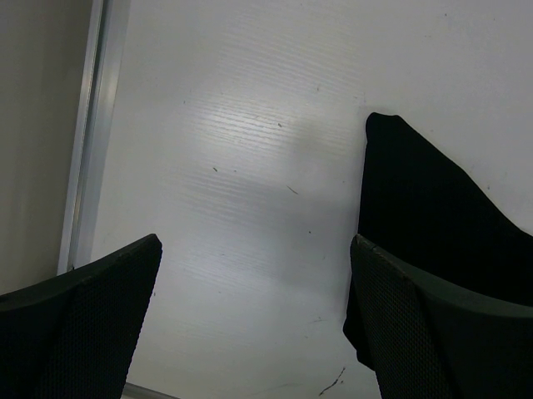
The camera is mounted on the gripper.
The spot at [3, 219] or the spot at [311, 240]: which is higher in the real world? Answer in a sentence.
The one that's higher is the spot at [3, 219].
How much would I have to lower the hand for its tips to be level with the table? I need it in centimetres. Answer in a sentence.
To bring its tips level with the table, the hand must descend 14.6 cm.
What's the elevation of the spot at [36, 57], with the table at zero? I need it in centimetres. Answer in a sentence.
Measured up from the table, the spot at [36, 57] is at 1.9 cm.
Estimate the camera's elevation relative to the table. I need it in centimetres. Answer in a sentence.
The lens's height over the table is 28.9 cm.
